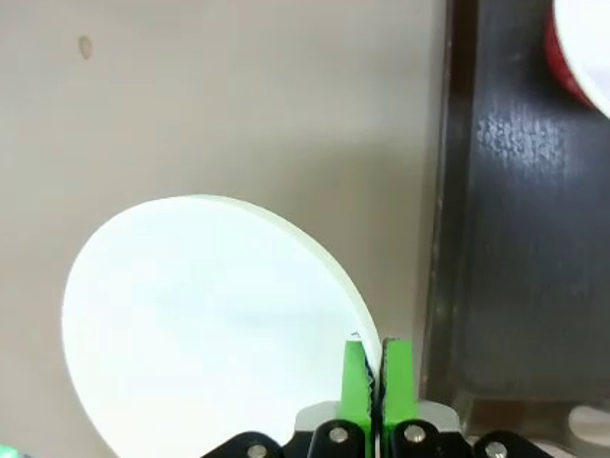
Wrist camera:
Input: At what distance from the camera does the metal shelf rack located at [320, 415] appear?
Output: There isn't a metal shelf rack in this view.
Input: is there a white bowl here
(yes/no)
Output: yes
Input: How far is it from pixel [141, 283] over to pixel [475, 96]?
Output: It comes to 8.3 inches.
